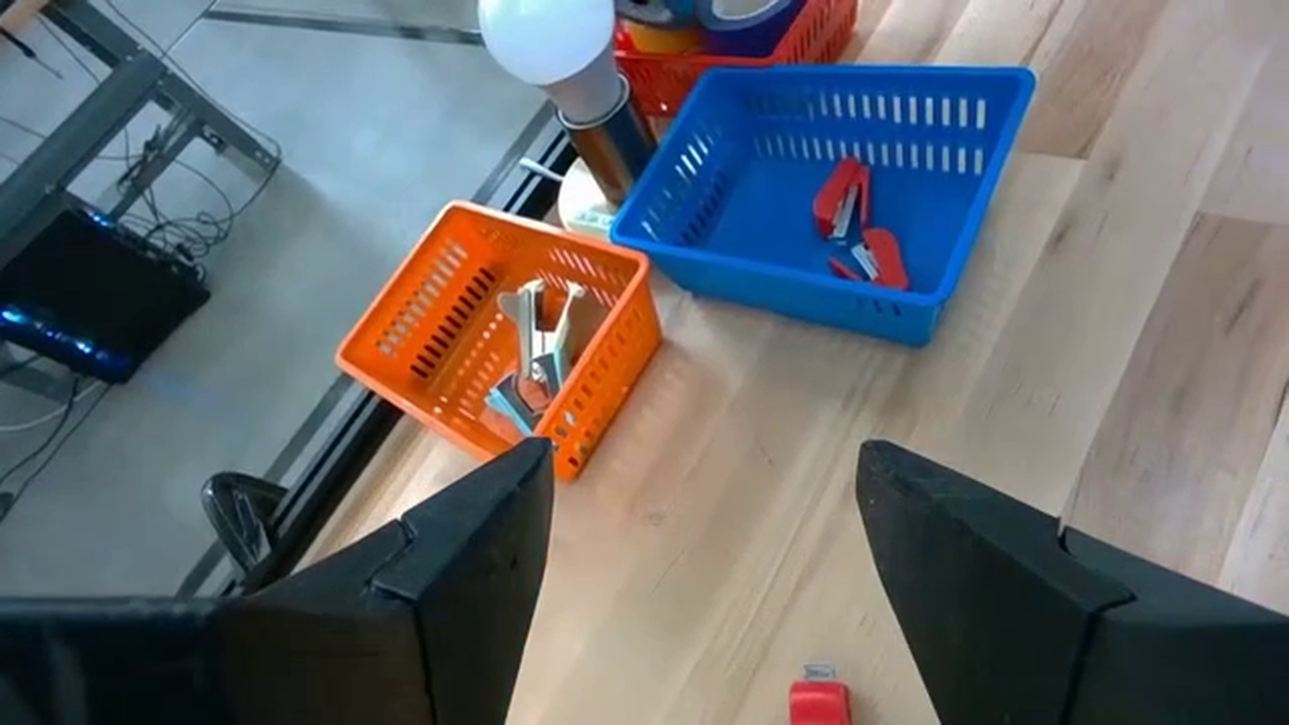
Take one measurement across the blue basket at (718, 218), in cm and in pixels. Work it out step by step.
Physical size ≈ 11.5 cm
Edges: (784, 312), (845, 68)
Size in the image = √((845 − 784)² + (312 − 68)²) = 252 px
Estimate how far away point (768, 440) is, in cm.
28.6
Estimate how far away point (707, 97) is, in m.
0.331
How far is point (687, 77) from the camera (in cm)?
36.0
